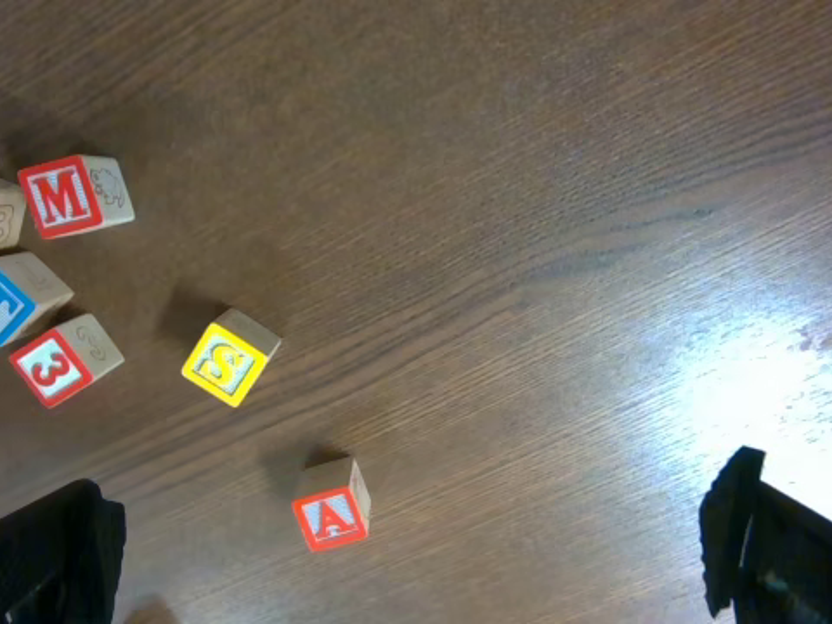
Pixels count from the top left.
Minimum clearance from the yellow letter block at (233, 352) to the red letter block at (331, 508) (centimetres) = 5.4
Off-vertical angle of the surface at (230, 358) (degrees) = 89
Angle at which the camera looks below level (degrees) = 76
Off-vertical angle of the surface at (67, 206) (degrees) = 89
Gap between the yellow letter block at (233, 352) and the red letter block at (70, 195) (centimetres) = 6.1
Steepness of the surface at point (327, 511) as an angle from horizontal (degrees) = 1
